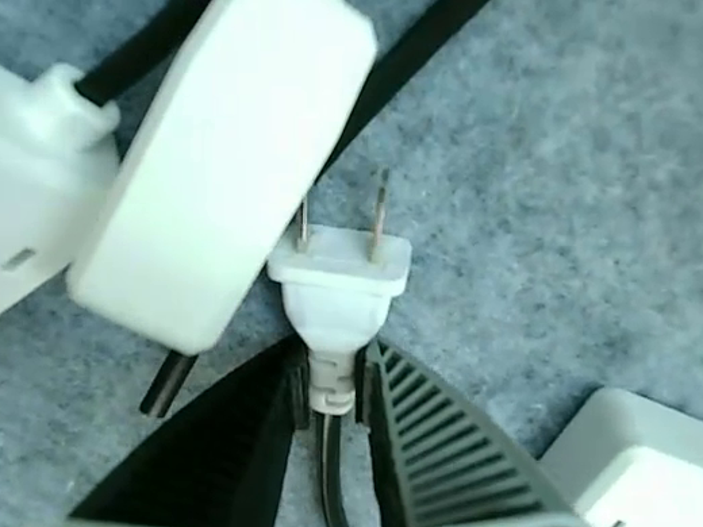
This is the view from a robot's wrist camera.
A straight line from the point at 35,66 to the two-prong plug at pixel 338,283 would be 58 millimetres long.
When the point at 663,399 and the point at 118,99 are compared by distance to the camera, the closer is the point at 118,99.
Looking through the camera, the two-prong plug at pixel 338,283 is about 100 millimetres away.
